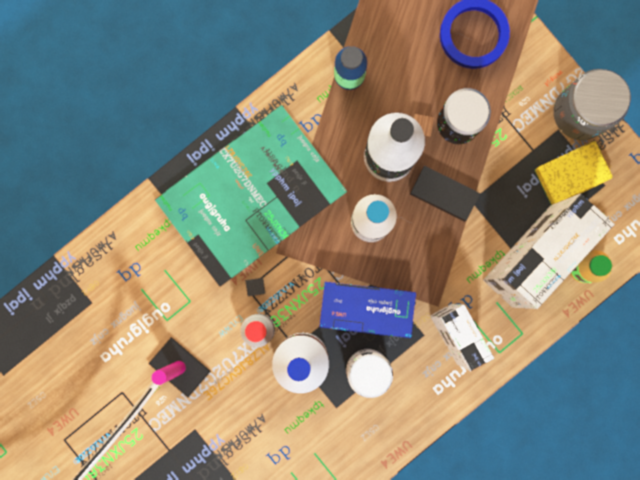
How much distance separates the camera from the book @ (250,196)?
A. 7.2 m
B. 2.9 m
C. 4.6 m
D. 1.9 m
D
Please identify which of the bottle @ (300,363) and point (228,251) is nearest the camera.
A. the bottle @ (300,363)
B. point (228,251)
A
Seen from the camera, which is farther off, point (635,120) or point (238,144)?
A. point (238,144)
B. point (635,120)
B
